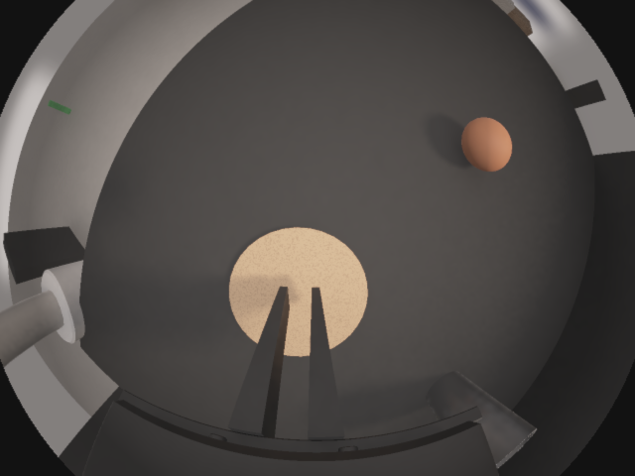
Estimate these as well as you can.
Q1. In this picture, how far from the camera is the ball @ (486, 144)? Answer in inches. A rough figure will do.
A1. About 4in from the camera.

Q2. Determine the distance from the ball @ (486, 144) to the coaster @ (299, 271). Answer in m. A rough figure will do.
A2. That's roughly 0.15m.

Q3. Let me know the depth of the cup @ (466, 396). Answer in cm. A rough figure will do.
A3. 12cm, roughly.

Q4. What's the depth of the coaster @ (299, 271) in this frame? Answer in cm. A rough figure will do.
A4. Maybe 13cm.

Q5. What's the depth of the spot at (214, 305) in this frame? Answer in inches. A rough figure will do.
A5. 5in or so.

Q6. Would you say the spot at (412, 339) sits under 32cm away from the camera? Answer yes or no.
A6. Yes.

